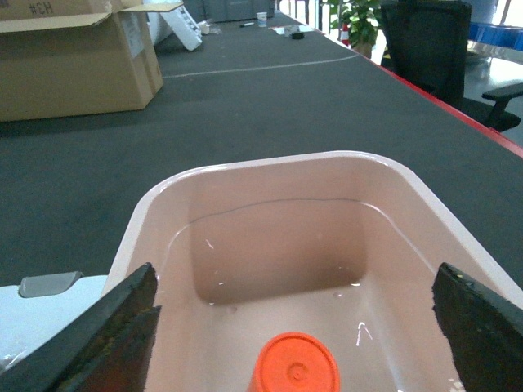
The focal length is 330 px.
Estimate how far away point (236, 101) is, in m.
0.933
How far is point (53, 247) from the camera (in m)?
0.475
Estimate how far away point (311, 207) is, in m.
0.323
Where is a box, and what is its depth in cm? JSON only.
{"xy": [245, 245], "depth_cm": 34.2}
